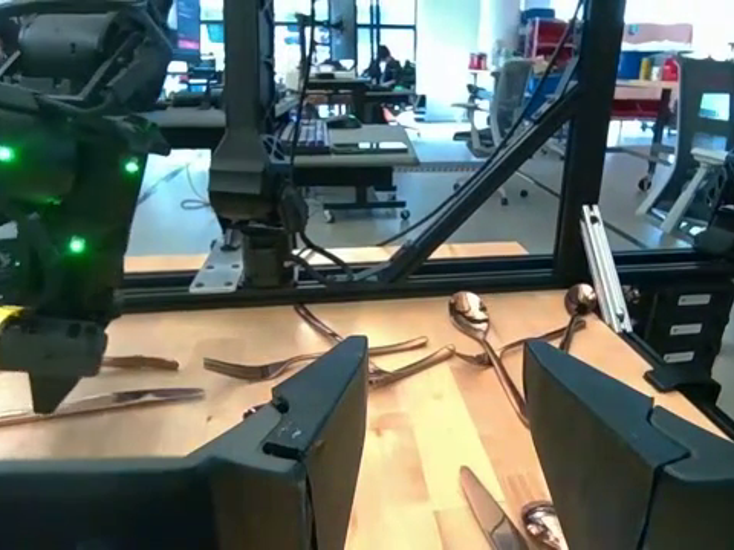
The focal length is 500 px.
**Moving your eyes downward from the top of the picture, which do you hit first: the spoon located at (465, 306) or the knife located at (490, 518)?**
the spoon

**With one ping from a sonar on the camera, would it pick up the echo off the spoon located at (465, 306) before the one off the knife located at (490, 518)?**
no

**Turn the image upside down: which of the spoon located at (465, 306) or the knife located at (490, 518) would now appear lower?**
the spoon

